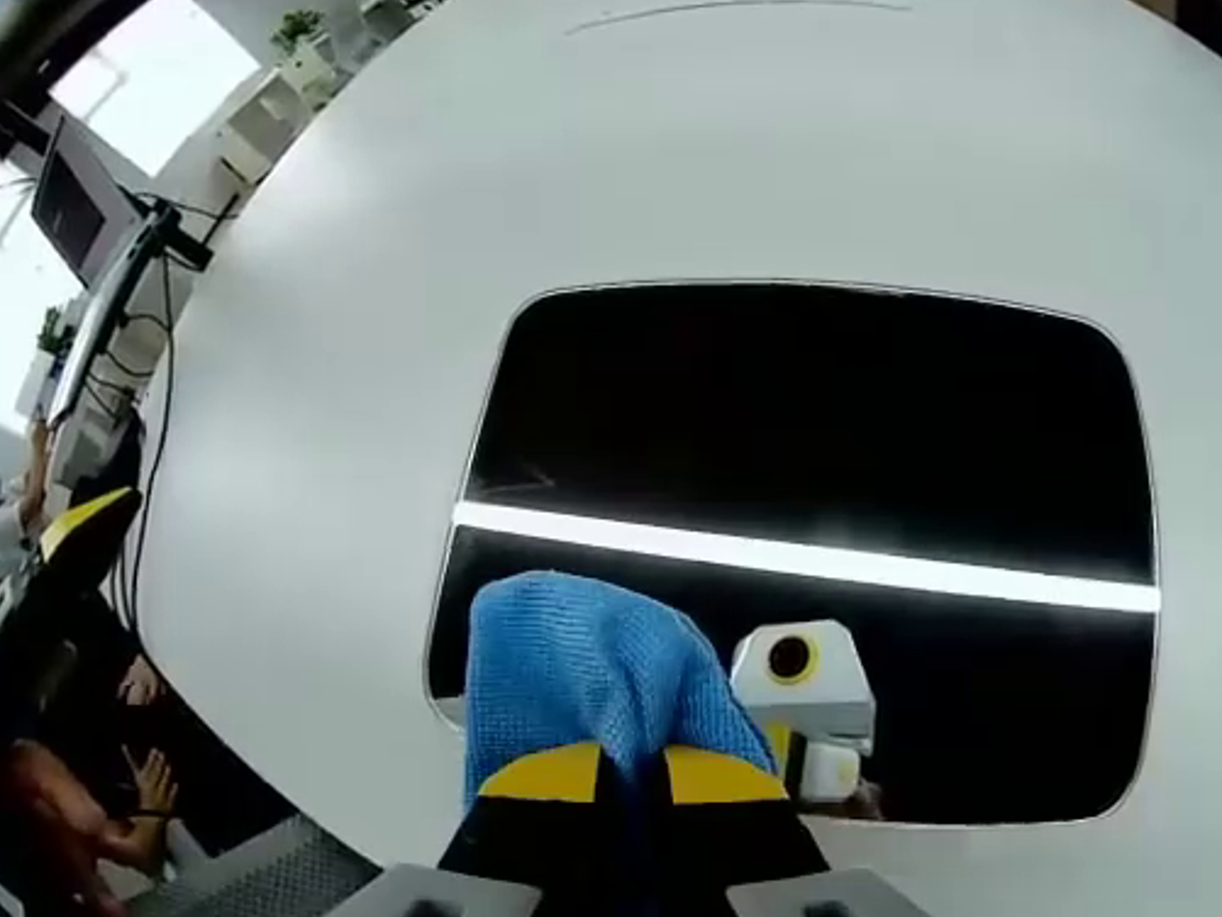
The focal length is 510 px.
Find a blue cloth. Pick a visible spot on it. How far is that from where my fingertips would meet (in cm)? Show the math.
Where the fingertips would meet: pixel (643, 726), depth ≈ 12.8 cm
Blue cloth: pixel (571, 657), depth ≈ 10.9 cm
Ahead = object depth - fingertip depth = 10.9 - 12.8 = -1.9 cm
Right of the fingertips ≈ -1.7 cm
Down from the fingertips ≈ -2.5 cm
Distance = √(ahead² + right² + down²) = √((-1.9)² + (-1.7)² + (-2.5)²) = 3.6 cm
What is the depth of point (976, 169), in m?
0.141
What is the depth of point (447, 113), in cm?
28.2
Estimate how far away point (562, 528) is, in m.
0.153
